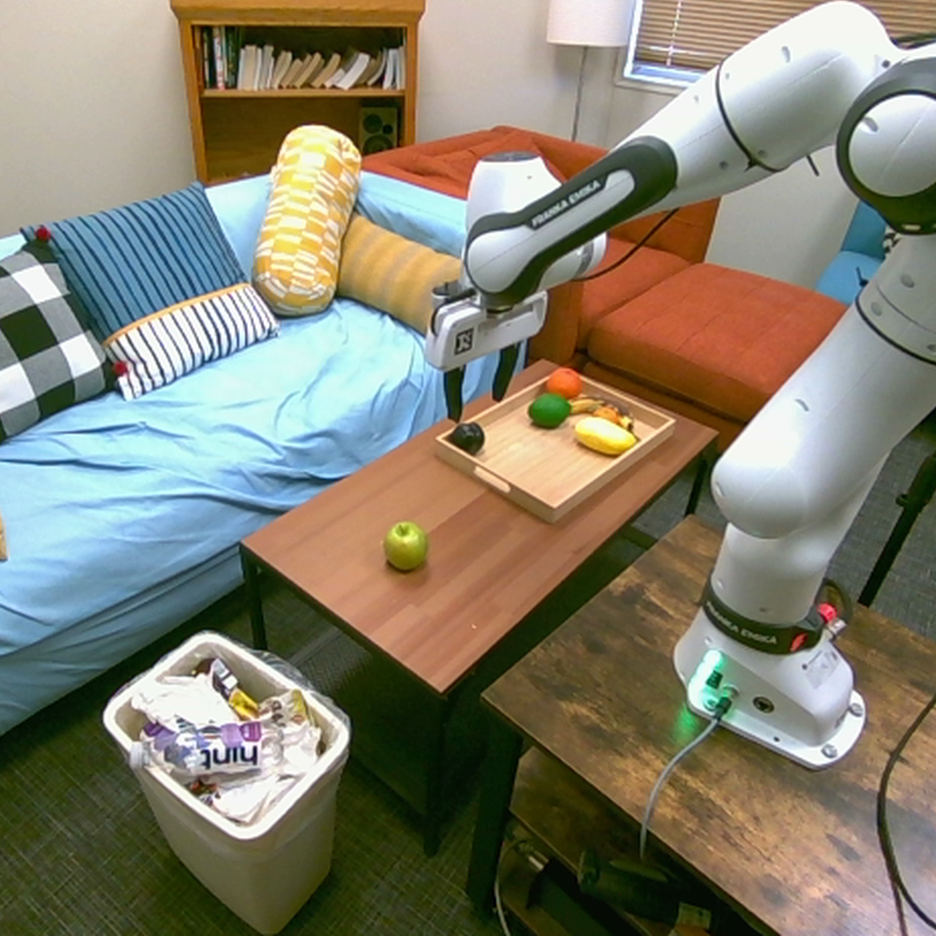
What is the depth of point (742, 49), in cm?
69.5
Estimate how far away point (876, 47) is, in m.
0.639
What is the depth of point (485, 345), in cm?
106.7
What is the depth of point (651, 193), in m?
0.751
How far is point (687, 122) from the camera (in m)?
0.731
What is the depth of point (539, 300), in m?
1.099
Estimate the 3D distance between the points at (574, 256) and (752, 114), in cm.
24.7
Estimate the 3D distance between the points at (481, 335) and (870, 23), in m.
0.523
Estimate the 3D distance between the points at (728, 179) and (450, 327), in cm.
36.5
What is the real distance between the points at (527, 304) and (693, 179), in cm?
36.7
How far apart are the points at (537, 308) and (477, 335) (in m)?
0.118
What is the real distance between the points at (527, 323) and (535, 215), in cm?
29.6
